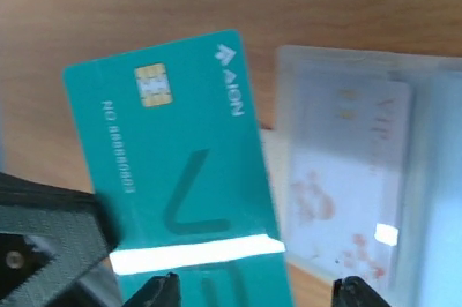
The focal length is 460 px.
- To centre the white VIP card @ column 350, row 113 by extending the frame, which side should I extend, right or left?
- right
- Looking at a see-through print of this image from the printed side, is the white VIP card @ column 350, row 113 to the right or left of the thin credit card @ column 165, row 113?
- right
